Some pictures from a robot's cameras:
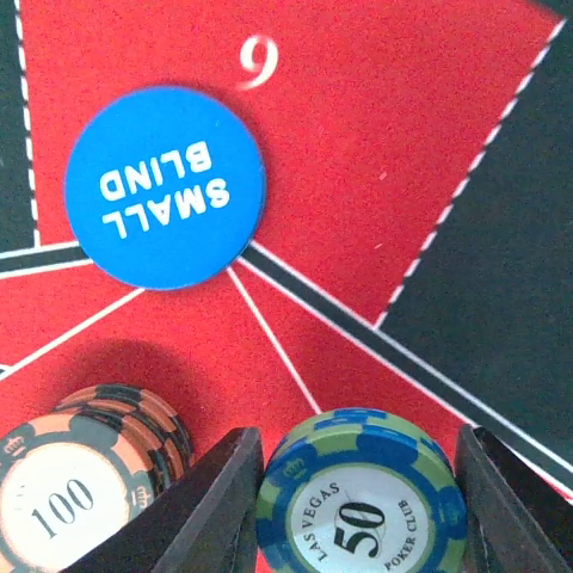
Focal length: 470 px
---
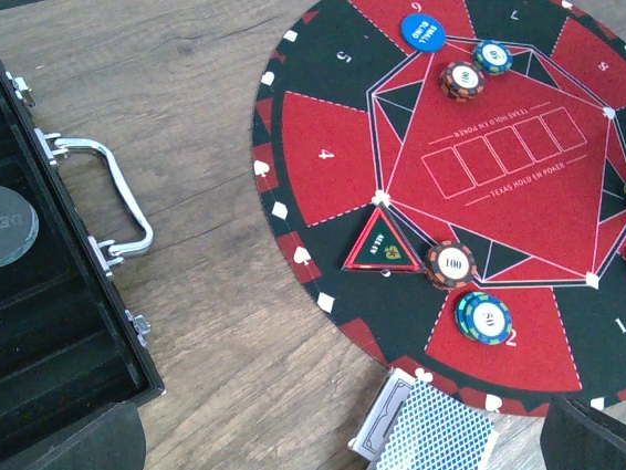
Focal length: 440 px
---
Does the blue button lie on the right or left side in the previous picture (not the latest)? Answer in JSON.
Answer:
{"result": "left"}
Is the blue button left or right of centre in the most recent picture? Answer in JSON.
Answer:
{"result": "right"}
